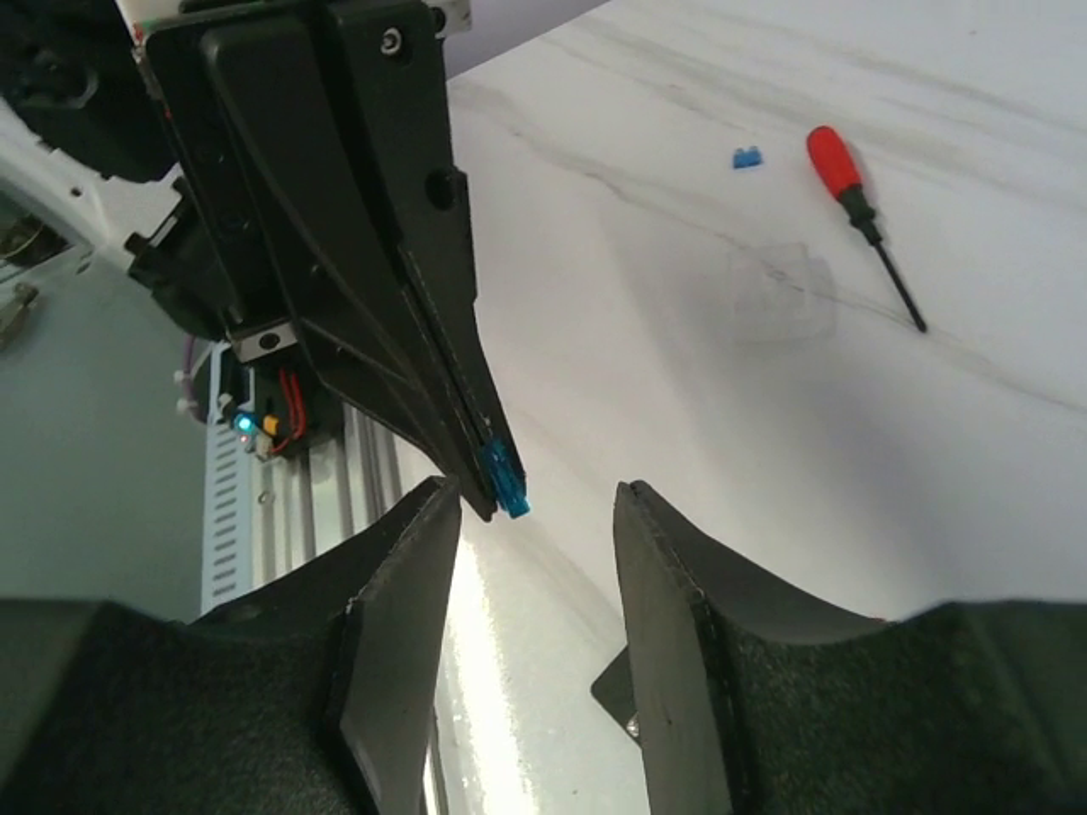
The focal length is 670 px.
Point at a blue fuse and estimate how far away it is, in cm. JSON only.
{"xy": [512, 488], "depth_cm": 17.1}
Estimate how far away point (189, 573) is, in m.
0.464
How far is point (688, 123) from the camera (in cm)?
52.5
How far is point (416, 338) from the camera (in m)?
0.162
